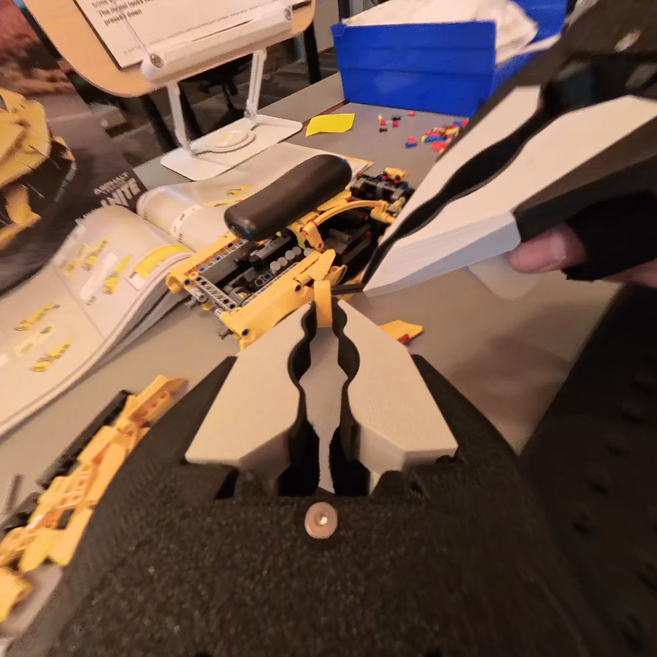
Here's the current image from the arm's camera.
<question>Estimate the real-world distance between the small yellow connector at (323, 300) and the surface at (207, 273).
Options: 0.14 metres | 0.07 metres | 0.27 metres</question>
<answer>0.14 metres</answer>
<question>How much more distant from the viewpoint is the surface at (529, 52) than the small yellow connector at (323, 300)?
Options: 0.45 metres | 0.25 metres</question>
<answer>0.25 metres</answer>
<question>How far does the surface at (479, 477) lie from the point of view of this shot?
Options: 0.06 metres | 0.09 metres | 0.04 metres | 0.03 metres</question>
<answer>0.06 metres</answer>
